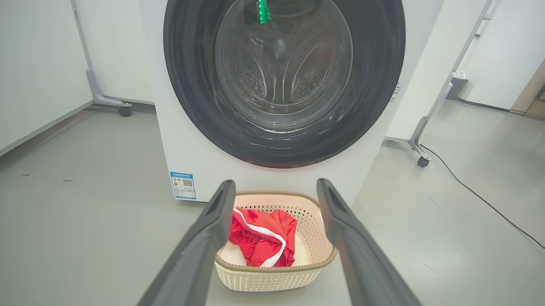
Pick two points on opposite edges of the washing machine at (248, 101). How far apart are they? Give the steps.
True size ≈ 50.5 cm
Endpoints: (154, 101), (398, 101)
Size in the image = 398 - 154 = 244 px
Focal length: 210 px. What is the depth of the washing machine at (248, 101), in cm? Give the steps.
Depth = focal length * true size / size in the image = 210 * 50.5 / 244 = 43.5 cm
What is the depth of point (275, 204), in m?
0.507
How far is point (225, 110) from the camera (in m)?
0.437
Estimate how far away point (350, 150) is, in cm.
49.4
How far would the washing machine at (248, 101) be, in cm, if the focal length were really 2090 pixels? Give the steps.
Depth = focal length * true size / size in the image = 2090 * 50.5 / 244 = 432.6 cm
